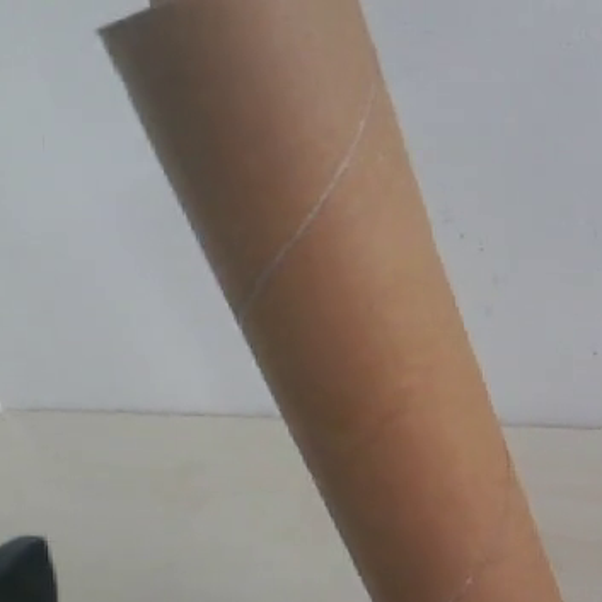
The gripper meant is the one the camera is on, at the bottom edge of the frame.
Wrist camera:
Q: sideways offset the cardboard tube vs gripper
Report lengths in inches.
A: Looks like 1.0 in left.
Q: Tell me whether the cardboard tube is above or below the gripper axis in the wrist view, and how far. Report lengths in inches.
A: You need 2.6 in up.
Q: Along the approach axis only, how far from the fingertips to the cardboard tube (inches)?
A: The cardboard tube: 2.1 in.
